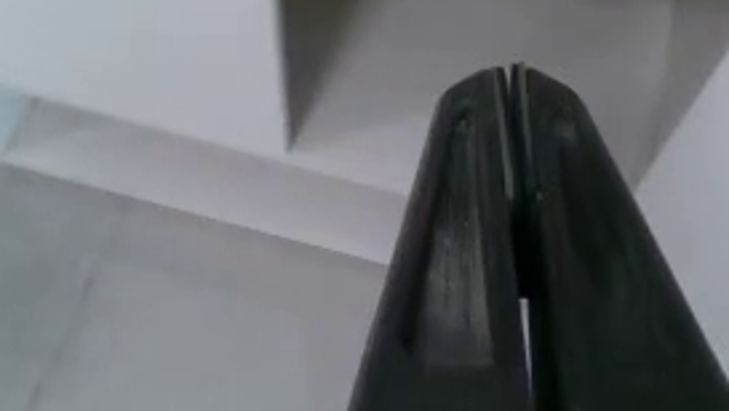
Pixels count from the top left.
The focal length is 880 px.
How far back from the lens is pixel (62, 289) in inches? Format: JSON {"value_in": 34.3}
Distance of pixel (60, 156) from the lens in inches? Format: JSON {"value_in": 35.5}
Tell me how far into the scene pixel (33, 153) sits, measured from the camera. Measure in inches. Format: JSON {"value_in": 35.3}
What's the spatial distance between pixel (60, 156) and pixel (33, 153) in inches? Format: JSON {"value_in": 1.0}
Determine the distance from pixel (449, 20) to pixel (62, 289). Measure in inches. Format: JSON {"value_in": 17.6}
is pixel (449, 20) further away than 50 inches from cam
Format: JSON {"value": false}
